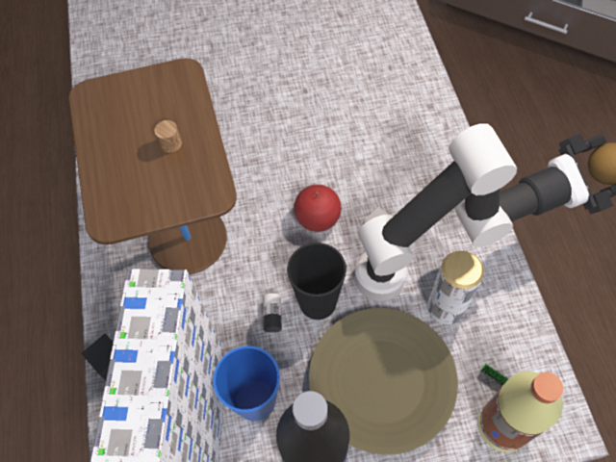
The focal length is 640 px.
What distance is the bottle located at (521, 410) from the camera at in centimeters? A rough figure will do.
70 cm.

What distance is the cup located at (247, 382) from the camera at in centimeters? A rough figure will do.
87 cm.

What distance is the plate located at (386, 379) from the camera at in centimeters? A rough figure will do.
86 cm.

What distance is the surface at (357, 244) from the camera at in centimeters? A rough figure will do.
97 cm.

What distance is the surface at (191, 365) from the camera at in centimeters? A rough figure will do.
65 cm.

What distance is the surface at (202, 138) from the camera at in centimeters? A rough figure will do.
76 cm.

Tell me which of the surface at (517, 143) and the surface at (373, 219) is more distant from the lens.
The surface at (517, 143).

